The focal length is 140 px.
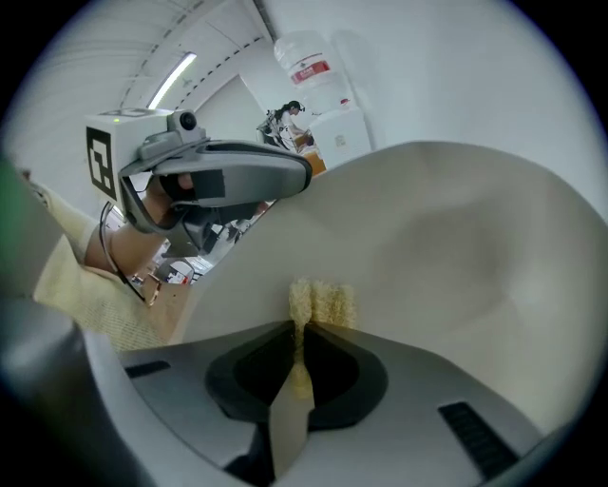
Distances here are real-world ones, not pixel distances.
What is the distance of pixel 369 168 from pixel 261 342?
14.5 cm

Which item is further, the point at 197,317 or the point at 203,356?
the point at 197,317

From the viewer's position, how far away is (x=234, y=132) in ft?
9.120

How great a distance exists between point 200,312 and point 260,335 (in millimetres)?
52

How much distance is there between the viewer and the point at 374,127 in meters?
0.553

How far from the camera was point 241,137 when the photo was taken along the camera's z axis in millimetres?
2900

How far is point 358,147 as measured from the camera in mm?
670

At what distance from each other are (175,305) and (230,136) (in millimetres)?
4319

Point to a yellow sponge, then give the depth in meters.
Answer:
[322, 305], 0.121 meters

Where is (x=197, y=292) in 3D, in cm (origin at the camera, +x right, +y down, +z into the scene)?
(-8.1, 3.4, 9.7)

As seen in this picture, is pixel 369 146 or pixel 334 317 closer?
pixel 334 317

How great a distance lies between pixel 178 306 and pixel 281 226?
0.368 ft

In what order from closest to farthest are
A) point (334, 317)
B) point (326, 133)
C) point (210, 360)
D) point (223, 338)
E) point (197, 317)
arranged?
point (210, 360)
point (223, 338)
point (197, 317)
point (334, 317)
point (326, 133)

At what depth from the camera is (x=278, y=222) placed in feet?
0.384

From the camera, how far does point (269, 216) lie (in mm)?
115

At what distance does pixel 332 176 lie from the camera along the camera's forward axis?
0.355 ft

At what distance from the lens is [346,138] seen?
2.097ft

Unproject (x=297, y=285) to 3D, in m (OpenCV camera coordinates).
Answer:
(-0.003, 0.031, 0.120)
